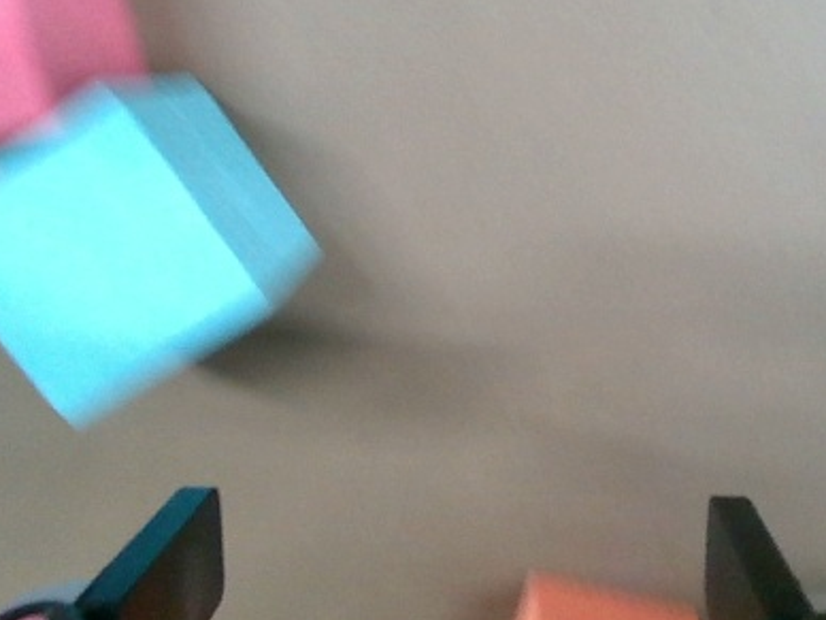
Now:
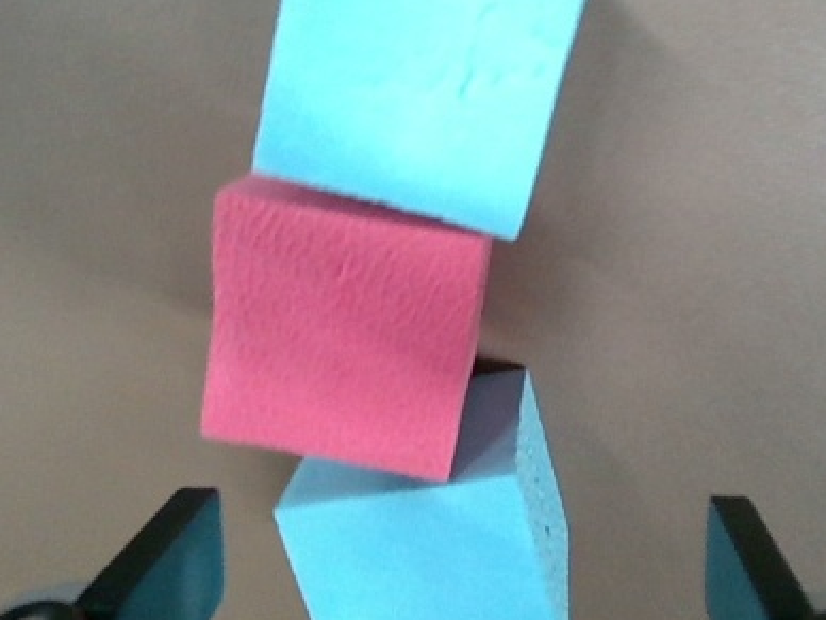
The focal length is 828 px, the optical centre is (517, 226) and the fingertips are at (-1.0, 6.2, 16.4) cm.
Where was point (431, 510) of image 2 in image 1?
[65, 176]
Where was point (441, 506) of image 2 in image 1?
[73, 168]
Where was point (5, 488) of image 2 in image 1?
out of view
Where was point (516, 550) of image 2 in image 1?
[157, 182]
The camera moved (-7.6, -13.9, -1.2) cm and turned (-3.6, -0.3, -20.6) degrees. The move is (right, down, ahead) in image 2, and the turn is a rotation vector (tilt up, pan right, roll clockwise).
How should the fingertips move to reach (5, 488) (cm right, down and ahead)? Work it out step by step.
Match in image 1: out of view, so can't triangulate
Depth by eye ≈ 27.0 cm
Right of the camera ≈ -16.9 cm
Down from the camera ≈ 8.7 cm
From the fingertips = (right, down, depth) - fingertips = (-16.9, 8.7, 27.0) - (-1.0, 6.2, 16.4) = (-15.9, 2.5, 10.6) cm
Would closing now pinch that exact spot? no
